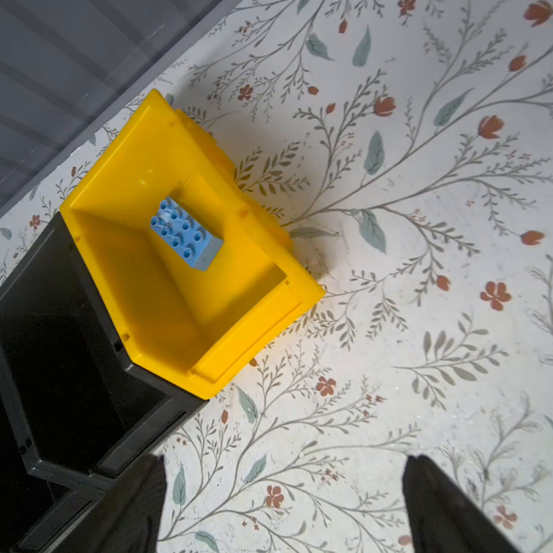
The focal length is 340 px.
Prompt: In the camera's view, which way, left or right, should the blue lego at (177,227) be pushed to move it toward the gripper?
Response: right

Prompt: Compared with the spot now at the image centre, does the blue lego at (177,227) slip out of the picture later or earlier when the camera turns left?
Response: later

